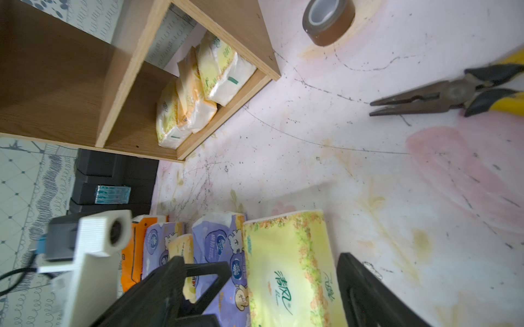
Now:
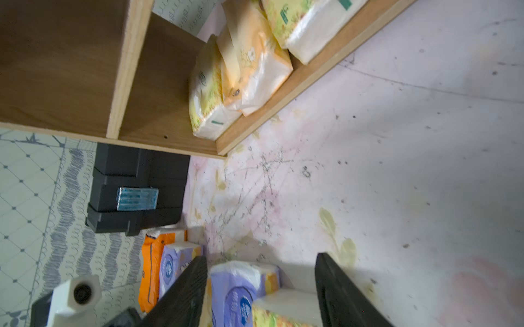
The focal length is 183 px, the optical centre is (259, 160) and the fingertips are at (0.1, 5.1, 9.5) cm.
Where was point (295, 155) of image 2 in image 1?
[222, 159]
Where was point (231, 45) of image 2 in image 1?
[182, 90]
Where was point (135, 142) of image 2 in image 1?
[115, 150]
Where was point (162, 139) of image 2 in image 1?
[135, 148]
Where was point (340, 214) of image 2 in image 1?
[238, 191]
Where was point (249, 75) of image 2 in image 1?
[191, 111]
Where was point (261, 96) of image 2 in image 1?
[201, 122]
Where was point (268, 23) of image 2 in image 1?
[201, 83]
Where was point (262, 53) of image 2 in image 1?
[196, 100]
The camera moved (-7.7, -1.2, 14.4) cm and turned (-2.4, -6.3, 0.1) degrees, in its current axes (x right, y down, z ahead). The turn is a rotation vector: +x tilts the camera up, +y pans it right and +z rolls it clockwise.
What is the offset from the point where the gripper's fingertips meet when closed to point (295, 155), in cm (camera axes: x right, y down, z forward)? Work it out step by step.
In image 1: (222, 159)
Lens distortion: small
With the camera's turn undone = (222, 159) rotated by (2.4, 6.3, -0.1) degrees = (243, 151)
Disparity in x = 243 - 295 = -52 px
Pixels from centre = 243 - 259 = -16 px
Depth = (focal length * move right - pixels from centre * move ahead) / disparity = (183 * (-7.7) - (-16) * 14.4) / (-52) = (-1409.1 - (-230.4)) / (-52) = -1178.7 / (-52) = 22.7 cm
Right of the camera = (x - centre x) * depth / focal length = (295 - 259) * 22.7 / 183 = 4.5 cm
Down from the camera = (y - centre y) * depth / focal length = (155 - 160) * 22.7 / 183 = -0.6 cm
From the fingertips = (right, down, depth) - fingertips = (4.5, -0.6, 22.7) - (0.1, 5.1, 9.5) = (4.4, -5.7, 13.2) cm
Between the fingers? no
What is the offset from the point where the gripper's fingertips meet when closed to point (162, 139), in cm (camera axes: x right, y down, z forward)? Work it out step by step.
In image 1: (135, 148)
Lens distortion: small
With the camera's turn undone = (135, 148) rotated by (2.4, 6.3, -0.1) degrees = (162, 141)
Disparity in y = 141 - 139 = 2 px, too small to triangulate
Depth by eye ~ 27.1 cm
Right of the camera ~ -14.3 cm
Down from the camera ~ -2.9 cm
From the fingertips = (right, down, depth) - fingertips = (-14.3, -2.9, 27.1) - (0.1, 5.1, 9.5) = (-14.4, -8.0, 17.6) cm
Between the fingers? no
